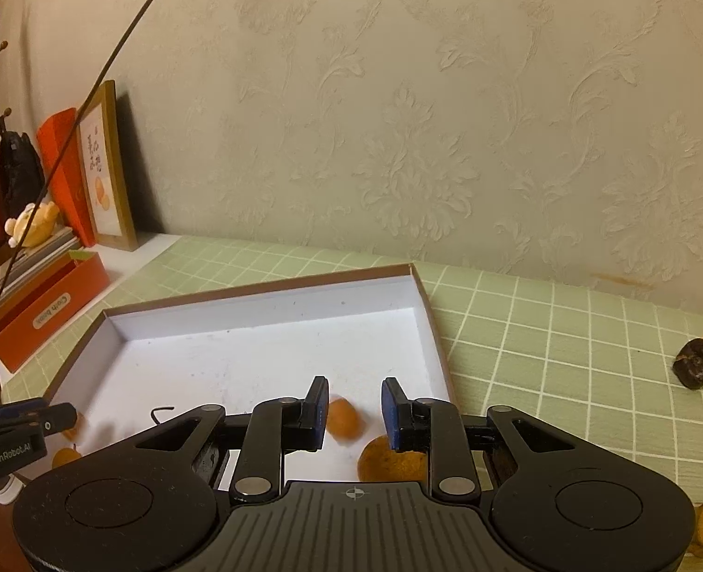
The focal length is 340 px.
distance camera to the surface at (457, 213) ... 35 centimeters
range to the surface at (439, 177) ... 34 centimeters
3D dist the surface at (139, 131) to the surface at (435, 459) ... 72 centimeters
estimated depth of the surface at (435, 459) ... 7 centimeters
